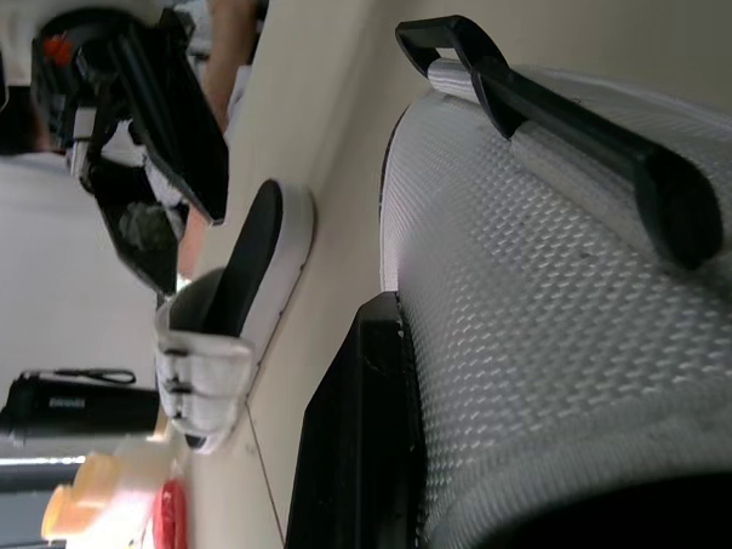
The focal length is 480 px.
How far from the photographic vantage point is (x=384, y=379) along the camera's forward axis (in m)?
0.061

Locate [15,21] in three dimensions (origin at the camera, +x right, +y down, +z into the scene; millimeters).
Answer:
(-133, -96, 178)

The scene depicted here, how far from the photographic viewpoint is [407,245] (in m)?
0.088

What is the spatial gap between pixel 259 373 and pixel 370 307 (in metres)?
0.280

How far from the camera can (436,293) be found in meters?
0.070

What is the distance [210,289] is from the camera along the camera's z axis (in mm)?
400

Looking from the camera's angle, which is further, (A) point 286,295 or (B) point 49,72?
(A) point 286,295

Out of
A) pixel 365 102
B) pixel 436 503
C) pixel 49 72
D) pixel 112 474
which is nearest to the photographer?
pixel 436 503

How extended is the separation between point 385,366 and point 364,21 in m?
0.283

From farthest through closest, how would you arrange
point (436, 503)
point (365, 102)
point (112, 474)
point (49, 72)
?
1. point (112, 474)
2. point (365, 102)
3. point (49, 72)
4. point (436, 503)

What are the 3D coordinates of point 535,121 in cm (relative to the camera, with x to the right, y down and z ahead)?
(2.3, -2.1, 6.5)

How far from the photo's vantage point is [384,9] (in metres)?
0.270

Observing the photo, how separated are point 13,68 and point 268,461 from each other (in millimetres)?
235

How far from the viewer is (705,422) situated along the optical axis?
47 mm

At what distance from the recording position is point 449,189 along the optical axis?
8.1 centimetres

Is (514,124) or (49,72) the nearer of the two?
(514,124)

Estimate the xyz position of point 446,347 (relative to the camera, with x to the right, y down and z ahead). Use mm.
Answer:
(11, 10, 63)

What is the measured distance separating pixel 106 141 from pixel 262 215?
0.454 ft

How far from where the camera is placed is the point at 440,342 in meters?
0.065

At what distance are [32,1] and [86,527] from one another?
19.54 inches

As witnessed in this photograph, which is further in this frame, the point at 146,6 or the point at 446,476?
the point at 146,6

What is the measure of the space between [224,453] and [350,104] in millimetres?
276

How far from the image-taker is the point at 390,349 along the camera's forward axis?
0.217 feet
